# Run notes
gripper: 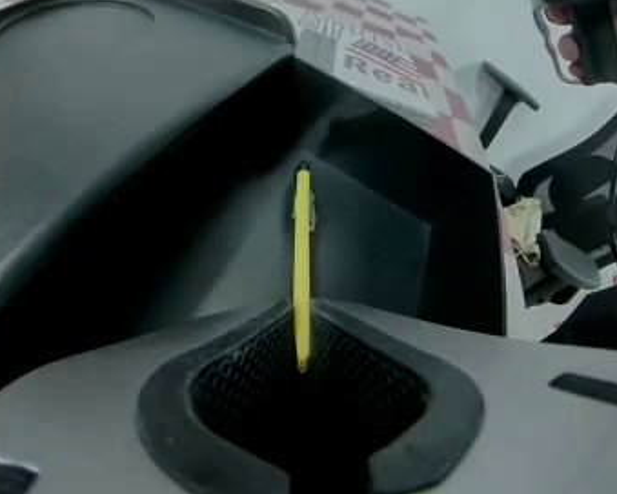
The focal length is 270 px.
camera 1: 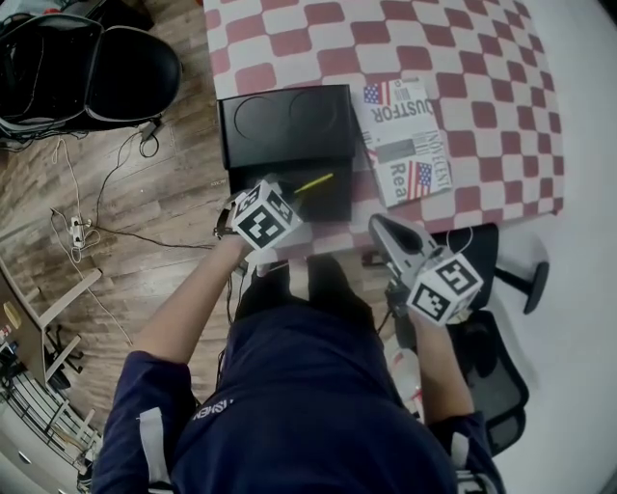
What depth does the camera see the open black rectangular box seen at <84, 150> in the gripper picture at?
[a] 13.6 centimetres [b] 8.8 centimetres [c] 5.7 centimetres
[c]
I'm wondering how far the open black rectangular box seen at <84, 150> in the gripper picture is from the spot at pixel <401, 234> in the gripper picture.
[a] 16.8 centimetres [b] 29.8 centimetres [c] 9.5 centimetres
[a]
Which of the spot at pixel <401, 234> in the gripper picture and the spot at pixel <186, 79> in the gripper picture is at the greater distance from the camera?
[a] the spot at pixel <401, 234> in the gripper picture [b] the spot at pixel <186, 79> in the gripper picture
[a]
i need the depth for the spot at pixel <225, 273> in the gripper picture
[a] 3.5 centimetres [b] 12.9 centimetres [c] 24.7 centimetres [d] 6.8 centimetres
[b]
